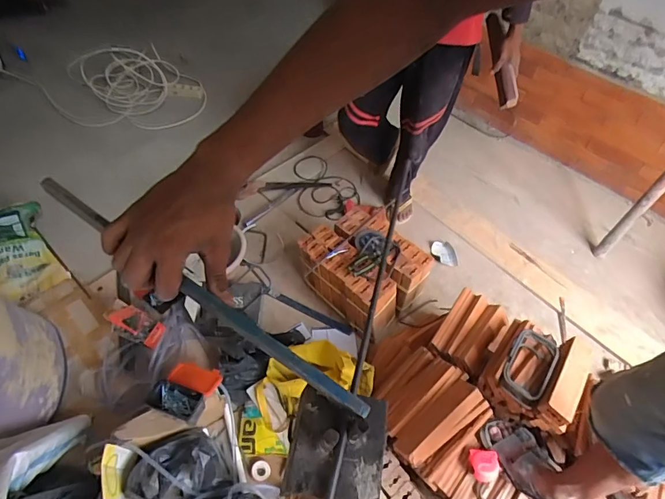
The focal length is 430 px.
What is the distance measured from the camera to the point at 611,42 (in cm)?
163.7

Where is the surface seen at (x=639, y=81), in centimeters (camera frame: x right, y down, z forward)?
(118.3, -64.7, 165.8)

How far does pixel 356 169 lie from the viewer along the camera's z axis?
1927 mm

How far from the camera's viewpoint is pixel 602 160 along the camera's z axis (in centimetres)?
189.4

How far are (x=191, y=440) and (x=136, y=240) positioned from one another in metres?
0.900

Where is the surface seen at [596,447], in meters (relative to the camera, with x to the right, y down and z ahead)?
(0.536, 0.402, 0.875)

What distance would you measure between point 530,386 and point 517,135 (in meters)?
1.436

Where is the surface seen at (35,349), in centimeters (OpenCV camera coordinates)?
(-80.8, 27.1, 117.1)

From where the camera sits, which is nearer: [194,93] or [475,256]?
[475,256]

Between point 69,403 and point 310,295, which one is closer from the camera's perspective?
point 69,403

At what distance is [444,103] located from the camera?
4.411 feet

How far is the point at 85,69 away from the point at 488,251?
6.746ft

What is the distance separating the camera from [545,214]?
1.863 m

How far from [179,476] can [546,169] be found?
1939 mm

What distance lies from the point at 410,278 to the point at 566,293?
67.5 centimetres

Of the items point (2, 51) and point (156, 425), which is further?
point (2, 51)

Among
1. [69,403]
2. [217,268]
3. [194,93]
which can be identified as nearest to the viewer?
[217,268]

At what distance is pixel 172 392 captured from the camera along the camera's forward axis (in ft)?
3.777

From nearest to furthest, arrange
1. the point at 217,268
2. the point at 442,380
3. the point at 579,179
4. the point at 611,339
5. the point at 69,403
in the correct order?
the point at 217,268 → the point at 442,380 → the point at 69,403 → the point at 611,339 → the point at 579,179

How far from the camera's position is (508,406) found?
3.738ft

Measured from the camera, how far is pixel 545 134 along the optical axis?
1996mm

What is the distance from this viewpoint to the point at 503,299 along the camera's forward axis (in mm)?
1608

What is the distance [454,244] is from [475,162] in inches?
19.34
